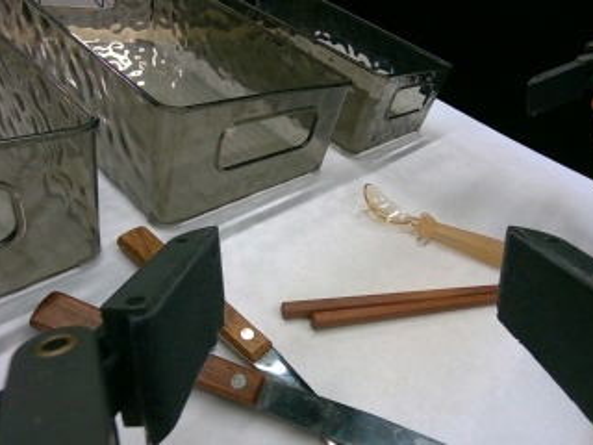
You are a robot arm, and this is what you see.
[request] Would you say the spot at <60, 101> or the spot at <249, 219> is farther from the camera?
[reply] That would be the spot at <249, 219>.
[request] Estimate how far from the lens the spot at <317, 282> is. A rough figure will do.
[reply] Maybe 235 millimetres.
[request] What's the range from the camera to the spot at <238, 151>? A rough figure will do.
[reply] 294 millimetres from the camera.
